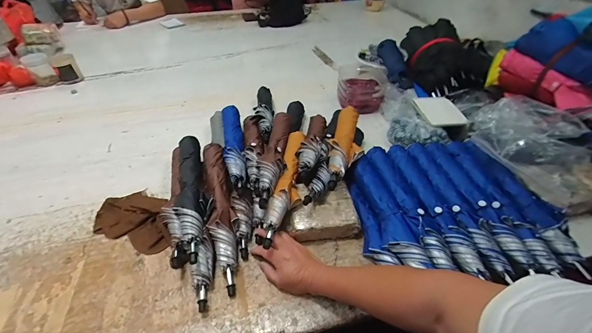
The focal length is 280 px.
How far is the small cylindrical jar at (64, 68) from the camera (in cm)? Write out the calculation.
Edges: (58, 53), (73, 83)
Actual span ≈ 13.0 cm
Span in the image = √((73 - 58)² + (83 - 53)²) = 34 px
Distance from the camera = focal length × actual span / span in the image = 280 × 13.0 / 34 = 107.1 cm
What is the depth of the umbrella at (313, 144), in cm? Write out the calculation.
Edges: (321, 115), (301, 174)
Actual span ≈ 15.4 cm
Span in the image = √((321 - 301)² + (174 - 115)²) = 62 px
Distance from the camera = focal length × actual span / span in the image = 280 × 15.4 / 62 = 69.5 cm
